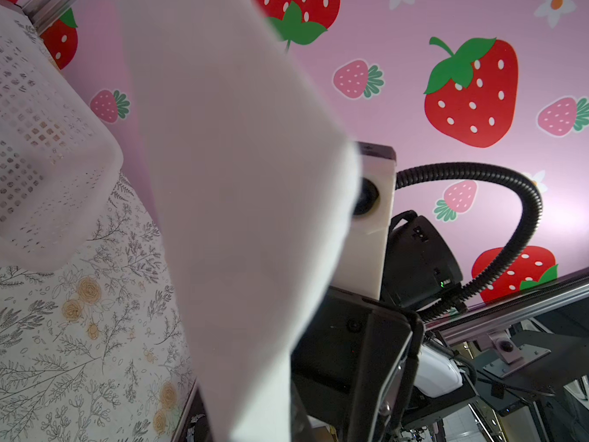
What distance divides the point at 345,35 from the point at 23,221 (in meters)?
0.599

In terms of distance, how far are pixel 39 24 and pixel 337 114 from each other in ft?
2.072

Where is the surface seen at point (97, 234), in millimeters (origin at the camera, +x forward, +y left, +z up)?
(445, 325, -20)

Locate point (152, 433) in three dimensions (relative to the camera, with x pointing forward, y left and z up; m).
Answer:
(0.391, 0.203, -0.284)

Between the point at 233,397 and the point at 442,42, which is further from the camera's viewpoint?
the point at 442,42

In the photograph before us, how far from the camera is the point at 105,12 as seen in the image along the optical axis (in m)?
0.558

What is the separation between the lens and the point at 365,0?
22.01 inches

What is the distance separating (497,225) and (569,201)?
0.131 m

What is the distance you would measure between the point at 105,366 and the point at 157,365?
0.328 feet

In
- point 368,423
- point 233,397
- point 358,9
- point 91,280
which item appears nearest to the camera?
point 233,397

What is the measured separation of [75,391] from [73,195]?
22.5cm

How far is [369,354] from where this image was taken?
14.2 centimetres

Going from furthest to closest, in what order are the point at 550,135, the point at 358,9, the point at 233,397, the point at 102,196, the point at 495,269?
the point at 550,135 → the point at 358,9 → the point at 102,196 → the point at 495,269 → the point at 233,397

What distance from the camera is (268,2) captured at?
56.1 cm

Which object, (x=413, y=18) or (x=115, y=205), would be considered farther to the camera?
(x=413, y=18)

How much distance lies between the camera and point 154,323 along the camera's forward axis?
0.483 metres

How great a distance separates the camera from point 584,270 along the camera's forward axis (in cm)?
70.0

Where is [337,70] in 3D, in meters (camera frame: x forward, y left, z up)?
(0.590, -0.080, 0.275)

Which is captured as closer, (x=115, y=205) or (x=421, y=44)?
(x=115, y=205)

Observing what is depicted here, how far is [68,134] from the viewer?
15.90 inches

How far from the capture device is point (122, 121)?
611mm

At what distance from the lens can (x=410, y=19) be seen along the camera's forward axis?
56.6 cm

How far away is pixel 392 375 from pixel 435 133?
577mm
